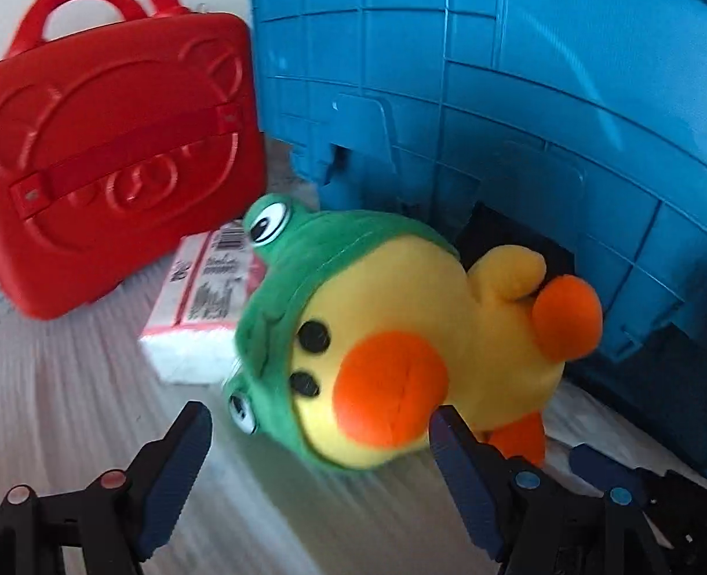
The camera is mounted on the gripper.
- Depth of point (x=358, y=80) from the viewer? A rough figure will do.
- about 19 centimetres
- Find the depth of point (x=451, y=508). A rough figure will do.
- about 16 centimetres
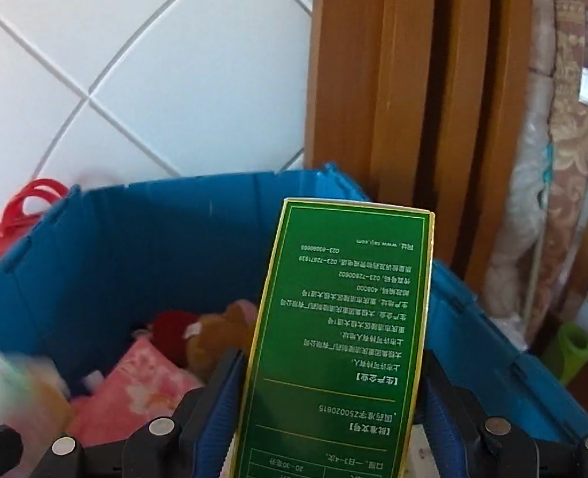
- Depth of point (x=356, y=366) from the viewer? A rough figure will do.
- about 9 centimetres
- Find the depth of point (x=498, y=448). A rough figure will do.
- about 6 centimetres
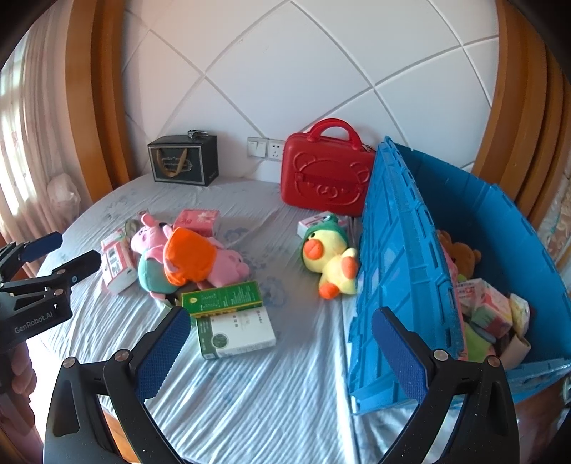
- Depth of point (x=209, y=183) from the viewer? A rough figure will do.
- about 52 centimetres
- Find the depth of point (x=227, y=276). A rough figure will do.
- about 27 centimetres
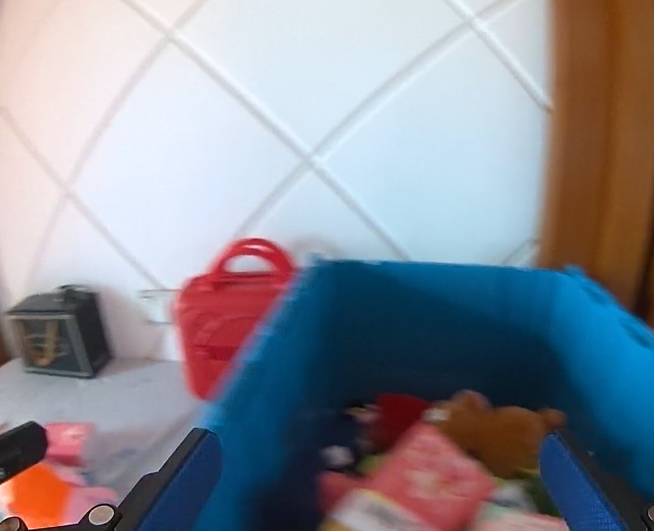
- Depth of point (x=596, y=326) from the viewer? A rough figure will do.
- about 34 centimetres
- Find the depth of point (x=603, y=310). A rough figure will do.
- about 33 centimetres
